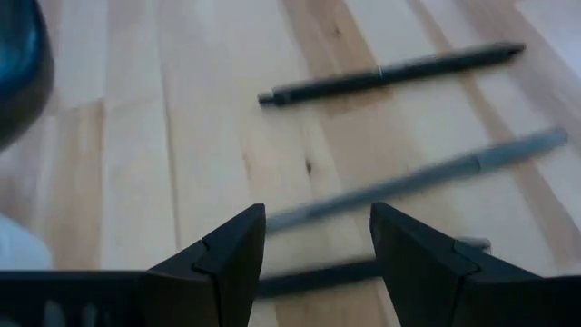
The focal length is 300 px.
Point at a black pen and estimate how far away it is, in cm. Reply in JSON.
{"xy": [495, 54], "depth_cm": 15.7}
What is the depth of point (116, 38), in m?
0.23
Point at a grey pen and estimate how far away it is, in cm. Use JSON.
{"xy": [488, 159], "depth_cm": 14.0}
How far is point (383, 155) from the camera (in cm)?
15.1
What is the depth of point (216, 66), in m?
0.20
